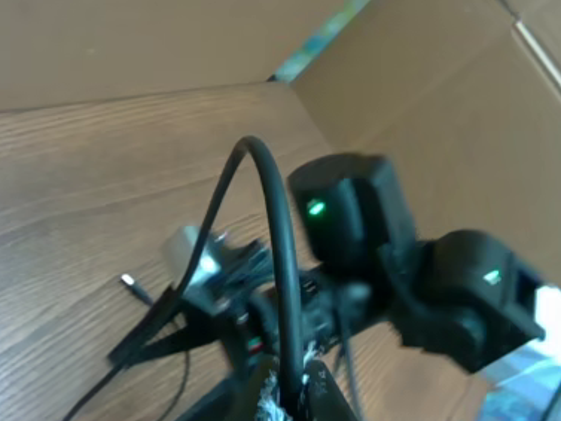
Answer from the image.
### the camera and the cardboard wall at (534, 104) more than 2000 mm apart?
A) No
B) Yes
A

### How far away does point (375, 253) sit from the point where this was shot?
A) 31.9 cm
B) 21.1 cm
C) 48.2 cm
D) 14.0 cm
A

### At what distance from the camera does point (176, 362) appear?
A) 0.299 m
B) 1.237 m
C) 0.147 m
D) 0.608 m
D

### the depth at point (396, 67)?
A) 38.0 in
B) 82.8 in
A

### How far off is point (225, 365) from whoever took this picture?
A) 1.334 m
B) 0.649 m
B

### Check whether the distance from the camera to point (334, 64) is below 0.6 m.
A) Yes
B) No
B

